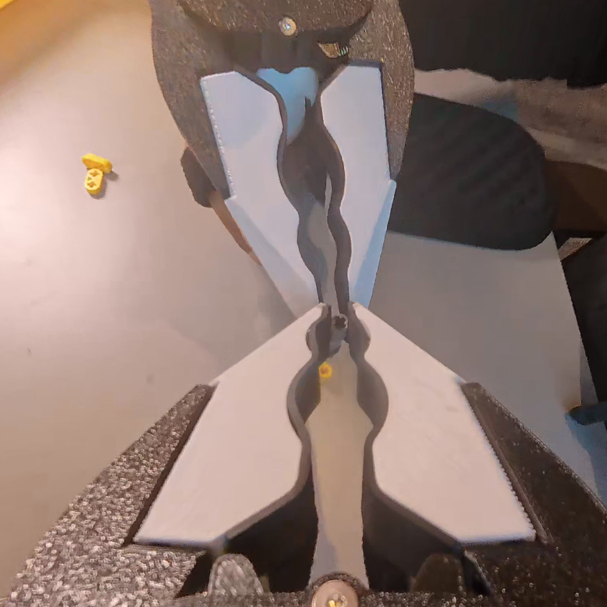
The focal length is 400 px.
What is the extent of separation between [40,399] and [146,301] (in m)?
0.06

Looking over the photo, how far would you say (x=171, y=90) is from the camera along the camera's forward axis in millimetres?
152

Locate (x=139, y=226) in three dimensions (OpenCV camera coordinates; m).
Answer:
(-0.089, -0.040, 0.243)

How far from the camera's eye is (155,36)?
15.2 cm

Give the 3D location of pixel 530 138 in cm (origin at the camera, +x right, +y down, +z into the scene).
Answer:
(17.8, -12.6, 31.3)

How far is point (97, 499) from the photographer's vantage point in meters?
0.07

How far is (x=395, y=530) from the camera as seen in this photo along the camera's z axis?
2.57 inches

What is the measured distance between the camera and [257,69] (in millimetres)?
170

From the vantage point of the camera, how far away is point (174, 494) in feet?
0.23

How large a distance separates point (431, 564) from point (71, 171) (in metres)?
0.27

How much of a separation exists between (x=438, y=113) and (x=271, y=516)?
0.32m

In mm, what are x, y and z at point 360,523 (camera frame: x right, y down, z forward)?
(27, 102, 173)

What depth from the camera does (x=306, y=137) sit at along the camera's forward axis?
7.91 inches

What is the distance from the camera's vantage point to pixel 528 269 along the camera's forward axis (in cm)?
27.0

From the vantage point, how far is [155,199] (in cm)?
25.4

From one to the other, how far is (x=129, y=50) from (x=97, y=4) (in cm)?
5.3
